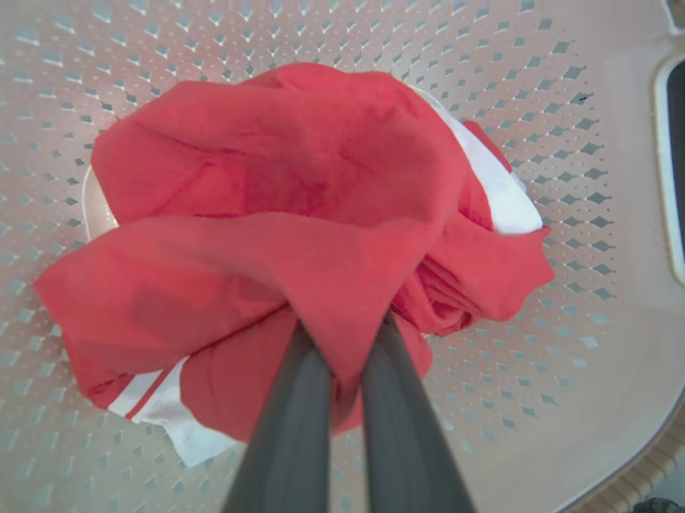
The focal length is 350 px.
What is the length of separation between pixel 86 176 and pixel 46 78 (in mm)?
65

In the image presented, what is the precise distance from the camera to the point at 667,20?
0.12 meters

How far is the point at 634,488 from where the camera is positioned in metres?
0.13

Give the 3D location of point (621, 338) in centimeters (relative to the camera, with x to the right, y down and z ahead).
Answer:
(13.8, 4.1, 16.5)

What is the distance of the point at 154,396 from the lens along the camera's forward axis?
16.6cm

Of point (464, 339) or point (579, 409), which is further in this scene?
point (464, 339)

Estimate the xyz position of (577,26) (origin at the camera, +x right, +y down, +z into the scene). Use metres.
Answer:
(0.103, -0.101, 0.142)

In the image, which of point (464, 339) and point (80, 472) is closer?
point (80, 472)

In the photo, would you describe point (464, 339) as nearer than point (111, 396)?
No

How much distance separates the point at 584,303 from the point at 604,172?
0.07m

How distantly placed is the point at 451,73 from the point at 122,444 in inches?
10.18

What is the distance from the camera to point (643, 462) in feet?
0.43

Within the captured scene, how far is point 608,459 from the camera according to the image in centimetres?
13.8

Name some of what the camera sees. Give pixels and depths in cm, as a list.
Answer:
- clothing (299, 179): 14.6 cm
- basket (577, 107): 16.4 cm

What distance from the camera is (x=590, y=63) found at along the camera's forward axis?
0.15 metres

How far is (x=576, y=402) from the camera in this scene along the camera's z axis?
0.539ft

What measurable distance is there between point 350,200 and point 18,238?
13.8 cm

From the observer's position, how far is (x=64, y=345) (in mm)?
153
